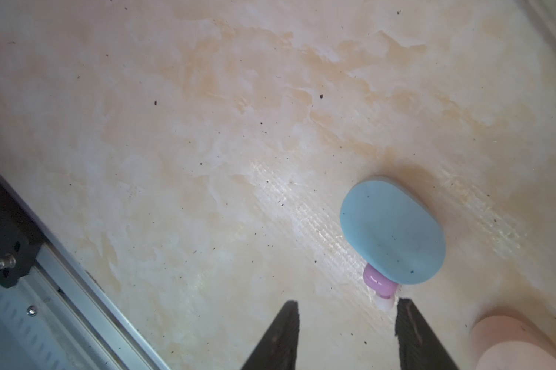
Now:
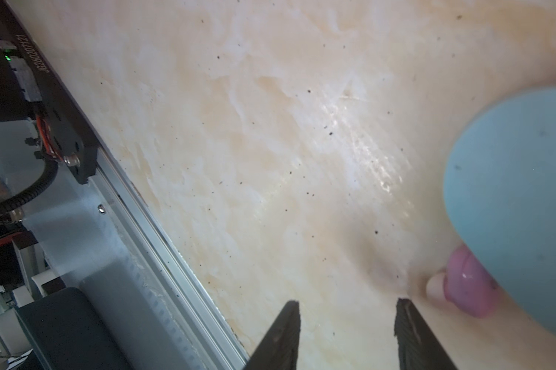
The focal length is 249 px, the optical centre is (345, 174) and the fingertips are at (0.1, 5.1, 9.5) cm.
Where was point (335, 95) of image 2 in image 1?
[284, 183]
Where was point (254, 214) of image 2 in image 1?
[225, 271]
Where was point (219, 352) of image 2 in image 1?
out of view
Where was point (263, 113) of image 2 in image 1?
[234, 197]
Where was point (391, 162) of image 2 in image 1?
[319, 217]
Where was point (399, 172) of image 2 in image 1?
[324, 222]
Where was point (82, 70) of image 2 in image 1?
[47, 175]
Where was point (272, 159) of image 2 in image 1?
[241, 226]
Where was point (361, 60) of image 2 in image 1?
[297, 164]
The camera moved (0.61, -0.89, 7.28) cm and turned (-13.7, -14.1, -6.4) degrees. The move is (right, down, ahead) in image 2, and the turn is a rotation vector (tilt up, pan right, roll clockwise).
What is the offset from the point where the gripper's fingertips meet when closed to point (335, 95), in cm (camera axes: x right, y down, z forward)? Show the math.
Match in image 1: (284, 183)
Lens distortion: small, but non-square pixels can throw off triangulation
Depth ≈ 9.4 cm
Right of the camera ≈ -0.4 cm
Down from the camera ≈ -2.8 cm
From the fingertips = (right, down, depth) − fingertips = (-0.4, -2.8, 9.4) − (0.1, 5.1, 9.5) = (-0.5, -7.9, -0.1) cm
Between the fingers? no
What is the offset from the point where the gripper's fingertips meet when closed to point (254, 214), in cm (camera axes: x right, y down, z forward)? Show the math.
Match in image 1: (225, 271)
Lens distortion: small
Without the rotation = (225, 271) rotated by (13.7, 14.1, 6.4) degrees = (293, 193)
Parallax in x = 293 − 254 = 39 px
Pixels from centre = 293 − 345 = -52 px
Depth = (focal length × move right − pixels from centre × move ahead) ÷ parallax = (249 × 0.61 − (-52) × 7.28) ÷ 39 = (151.89 − (-378.56)) ÷ 39 = 530.45 ÷ 39 = 13.6 cm
Right of the camera = (x − centre x) × depth ÷ focal length = (254 − 345) × 13.6 ÷ 249 = -5.0 cm
Down from the camera = (y − centre y) × depth ÷ focal length = (214 − 174) × 13.6 ÷ 249 = 2.2 cm
From the fingertips = (right, down, depth) − fingertips = (-5.0, 2.2, 13.6) − (0.1, 5.1, 9.5) = (-5.1, -2.9, 4.1) cm
Between the fingers? no
